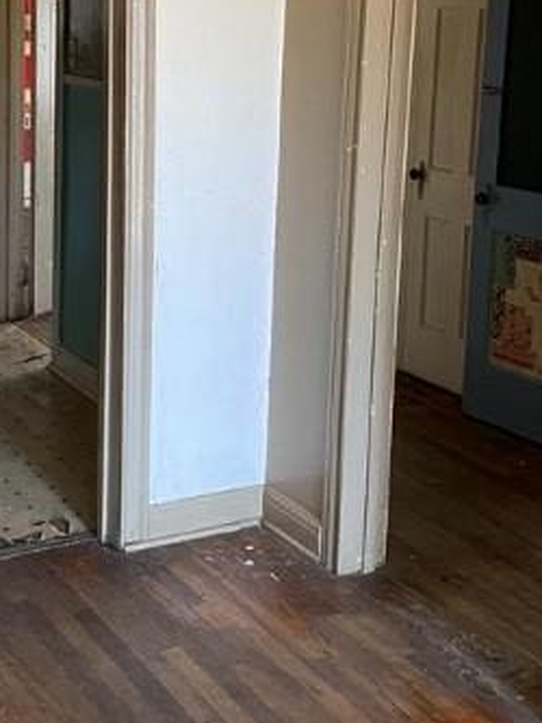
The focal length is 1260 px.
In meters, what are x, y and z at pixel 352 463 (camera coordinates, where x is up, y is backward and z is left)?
(-0.27, -3.48, -0.22)

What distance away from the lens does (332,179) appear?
3372mm

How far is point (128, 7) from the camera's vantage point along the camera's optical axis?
3.23m

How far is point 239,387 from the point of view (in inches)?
147

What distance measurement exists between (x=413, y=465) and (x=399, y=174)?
135 centimetres

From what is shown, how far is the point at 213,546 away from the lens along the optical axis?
3.72 meters

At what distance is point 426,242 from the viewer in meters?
5.09

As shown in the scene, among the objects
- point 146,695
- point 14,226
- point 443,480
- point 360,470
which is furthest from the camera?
point 14,226

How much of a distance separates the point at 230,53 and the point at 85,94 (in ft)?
4.82

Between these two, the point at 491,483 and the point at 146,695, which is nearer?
the point at 146,695

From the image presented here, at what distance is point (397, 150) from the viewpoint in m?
3.29

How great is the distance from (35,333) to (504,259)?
230 centimetres

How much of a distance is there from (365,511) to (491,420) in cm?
131

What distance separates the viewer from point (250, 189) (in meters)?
3.57

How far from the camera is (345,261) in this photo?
3354 millimetres

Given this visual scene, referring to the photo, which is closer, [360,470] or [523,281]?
[360,470]

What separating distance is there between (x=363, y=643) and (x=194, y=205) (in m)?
1.24

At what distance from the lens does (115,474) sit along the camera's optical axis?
11.8 ft

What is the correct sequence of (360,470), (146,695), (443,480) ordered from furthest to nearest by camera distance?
(443,480), (360,470), (146,695)

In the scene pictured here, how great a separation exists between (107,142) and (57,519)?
1.16m

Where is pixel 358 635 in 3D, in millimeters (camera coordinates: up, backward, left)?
(-675, -3251, -218)

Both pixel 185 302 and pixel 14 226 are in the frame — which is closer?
pixel 185 302

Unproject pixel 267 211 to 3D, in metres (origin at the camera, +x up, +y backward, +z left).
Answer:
(0.43, -3.62, 0.01)
